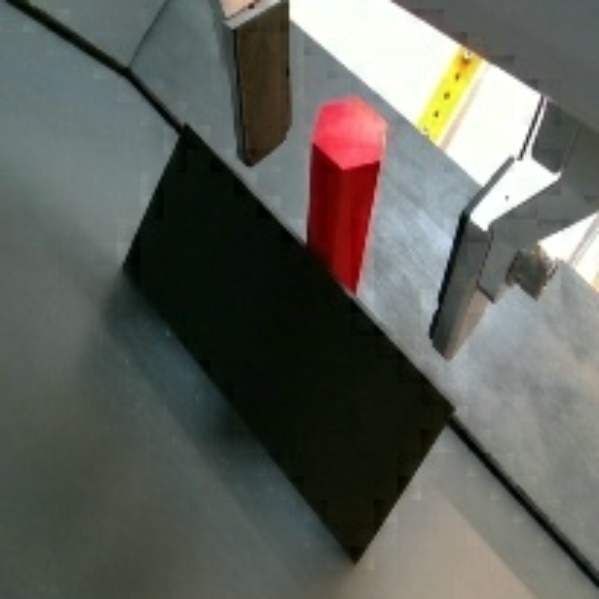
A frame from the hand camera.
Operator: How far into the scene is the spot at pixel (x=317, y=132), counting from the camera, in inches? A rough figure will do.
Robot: 5 inches.
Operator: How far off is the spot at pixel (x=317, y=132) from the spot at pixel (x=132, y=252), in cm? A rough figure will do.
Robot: 9 centimetres.
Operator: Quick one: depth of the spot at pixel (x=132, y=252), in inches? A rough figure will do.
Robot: 7 inches.
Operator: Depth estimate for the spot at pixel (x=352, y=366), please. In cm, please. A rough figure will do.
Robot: 14 centimetres.
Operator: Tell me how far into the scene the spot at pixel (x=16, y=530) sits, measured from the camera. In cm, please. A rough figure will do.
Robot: 8 centimetres.
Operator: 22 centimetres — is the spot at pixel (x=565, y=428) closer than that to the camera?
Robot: No.
